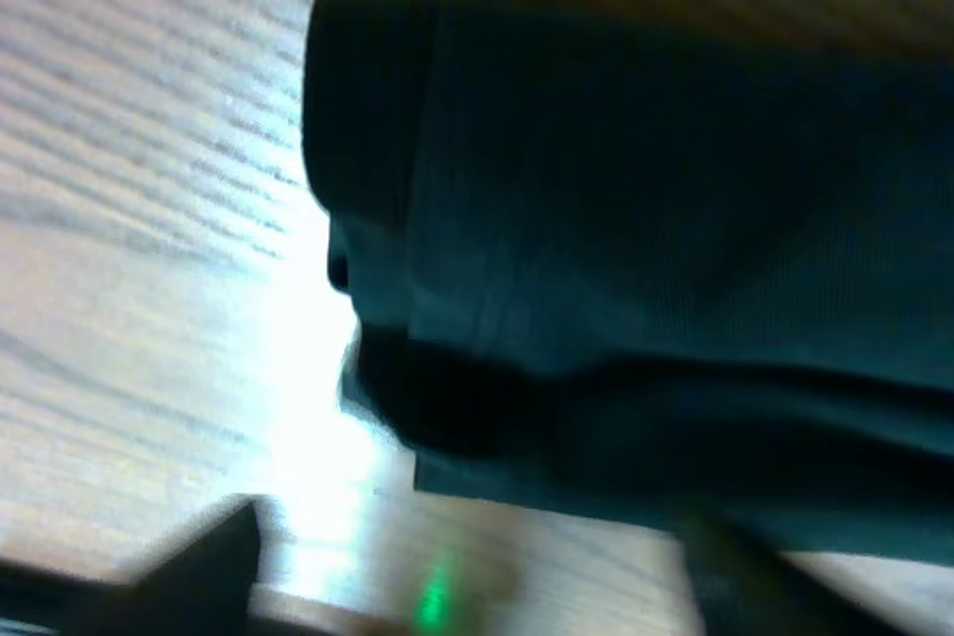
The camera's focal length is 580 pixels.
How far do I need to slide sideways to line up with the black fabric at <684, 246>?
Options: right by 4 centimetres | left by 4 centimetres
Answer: right by 4 centimetres
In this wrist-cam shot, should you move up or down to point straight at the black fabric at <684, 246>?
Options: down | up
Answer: up
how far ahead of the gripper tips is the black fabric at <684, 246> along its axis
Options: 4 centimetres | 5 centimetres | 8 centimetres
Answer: 4 centimetres
